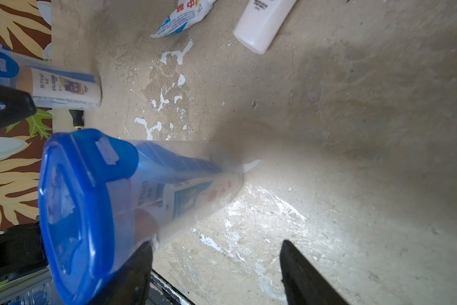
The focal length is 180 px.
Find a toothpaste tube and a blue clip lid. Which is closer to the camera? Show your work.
Toothpaste tube: pixel (191, 11), depth: about 21.4 cm
Blue clip lid: pixel (87, 159), depth: about 8.6 cm
Comparison: 8.6 < 21.4
Closer: blue clip lid
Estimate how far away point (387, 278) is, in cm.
13.3
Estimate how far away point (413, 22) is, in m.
0.12
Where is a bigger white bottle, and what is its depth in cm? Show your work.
Position in the image: (272, 1)
Endpoints: (249, 1), (282, 21)
Span in the image = sqrt((282 - 249)^2 + (21 - 1)^2) = 39 px
Real span: about 3.4 cm
Depth = focal length * real span / span in the image = 180 * 3.4 / 39 = 15.7 cm
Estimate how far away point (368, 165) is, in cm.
13.7
